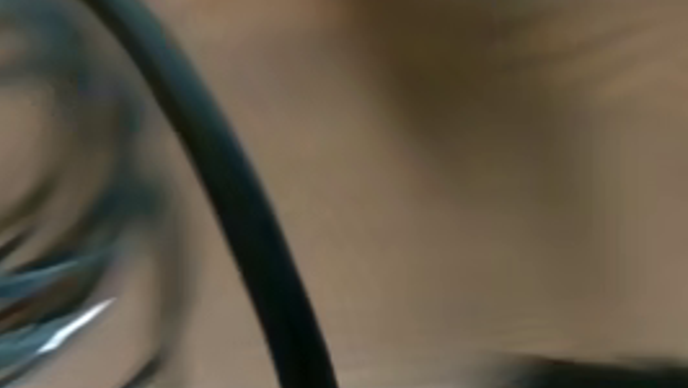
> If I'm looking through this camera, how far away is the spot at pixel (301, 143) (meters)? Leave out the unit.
0.365
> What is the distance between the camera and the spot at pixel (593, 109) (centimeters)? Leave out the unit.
52.4
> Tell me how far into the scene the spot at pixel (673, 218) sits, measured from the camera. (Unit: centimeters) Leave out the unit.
61.4
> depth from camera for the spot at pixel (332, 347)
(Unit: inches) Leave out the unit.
15.4
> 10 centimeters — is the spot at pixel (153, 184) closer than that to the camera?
No
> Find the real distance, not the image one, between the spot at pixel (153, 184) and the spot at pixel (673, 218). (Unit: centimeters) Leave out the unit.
43.0
